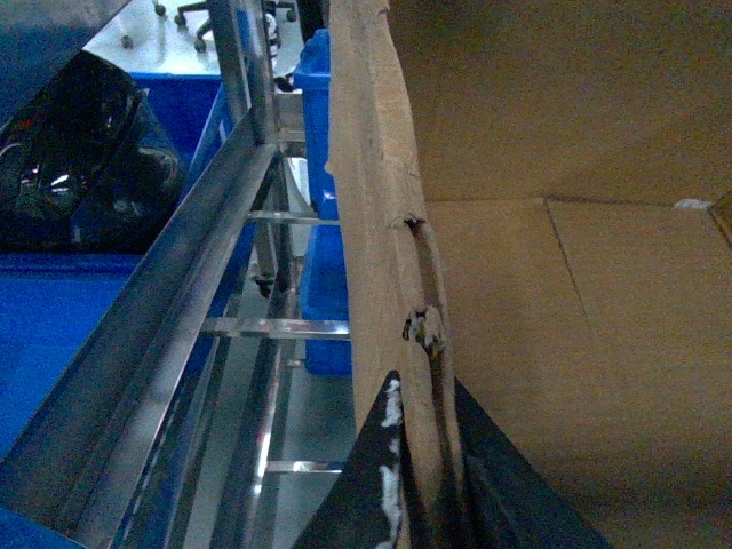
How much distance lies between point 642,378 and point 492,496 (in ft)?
0.90

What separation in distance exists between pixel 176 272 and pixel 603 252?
0.37 meters

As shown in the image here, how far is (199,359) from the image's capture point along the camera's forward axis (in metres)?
0.40

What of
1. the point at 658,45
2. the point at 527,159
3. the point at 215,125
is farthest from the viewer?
the point at 215,125

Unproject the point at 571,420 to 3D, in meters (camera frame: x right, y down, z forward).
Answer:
(0.114, 0.081, 0.272)

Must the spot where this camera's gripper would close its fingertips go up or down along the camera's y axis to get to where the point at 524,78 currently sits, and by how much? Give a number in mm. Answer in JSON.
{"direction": "up", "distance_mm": 137}

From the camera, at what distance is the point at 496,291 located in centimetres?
31.5

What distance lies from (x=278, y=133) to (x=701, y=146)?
1.898 feet

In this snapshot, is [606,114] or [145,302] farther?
[145,302]

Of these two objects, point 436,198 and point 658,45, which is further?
point 436,198

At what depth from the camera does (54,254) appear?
0.59 metres

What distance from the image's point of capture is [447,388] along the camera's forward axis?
7.7 cm

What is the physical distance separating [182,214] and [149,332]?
0.14 metres

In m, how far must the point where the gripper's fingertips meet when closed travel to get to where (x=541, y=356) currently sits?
0.21

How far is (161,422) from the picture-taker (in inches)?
13.13

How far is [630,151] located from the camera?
321mm

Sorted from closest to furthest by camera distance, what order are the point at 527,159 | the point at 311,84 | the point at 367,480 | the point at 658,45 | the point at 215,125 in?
the point at 367,480
the point at 658,45
the point at 527,159
the point at 311,84
the point at 215,125

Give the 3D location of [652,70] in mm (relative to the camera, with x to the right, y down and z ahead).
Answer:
(156, -121, 261)

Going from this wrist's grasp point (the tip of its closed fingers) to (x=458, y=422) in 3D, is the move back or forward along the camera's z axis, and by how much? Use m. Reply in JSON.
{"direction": "back", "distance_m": 0.026}

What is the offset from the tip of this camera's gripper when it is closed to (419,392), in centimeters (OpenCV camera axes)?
(-0.2, -0.5, -2.5)

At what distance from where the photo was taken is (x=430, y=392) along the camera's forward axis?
0.249ft

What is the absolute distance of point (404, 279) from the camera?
0.08 m

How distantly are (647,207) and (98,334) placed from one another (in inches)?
16.77

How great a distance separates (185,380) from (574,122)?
1.129 feet

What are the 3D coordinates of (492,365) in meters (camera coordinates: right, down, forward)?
(0.071, 0.051, 0.286)

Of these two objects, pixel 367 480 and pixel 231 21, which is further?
pixel 231 21

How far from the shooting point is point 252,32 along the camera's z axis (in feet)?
2.13
